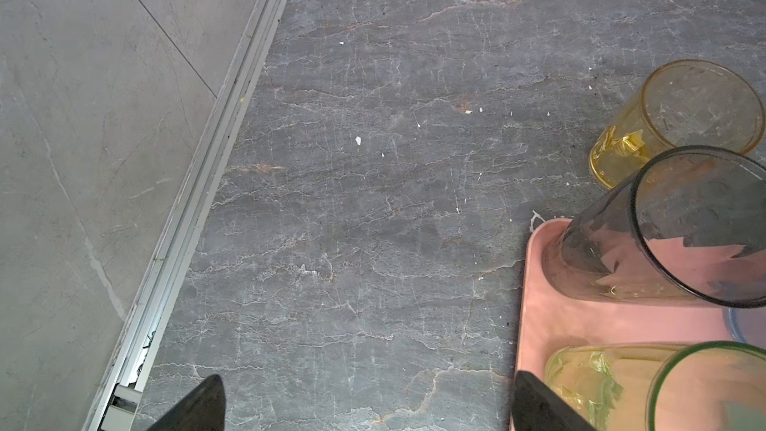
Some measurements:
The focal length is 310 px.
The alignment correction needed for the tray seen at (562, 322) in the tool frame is 17.9 cm to the right and 11.5 cm down.
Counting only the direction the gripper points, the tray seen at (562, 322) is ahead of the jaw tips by 14.8 cm.
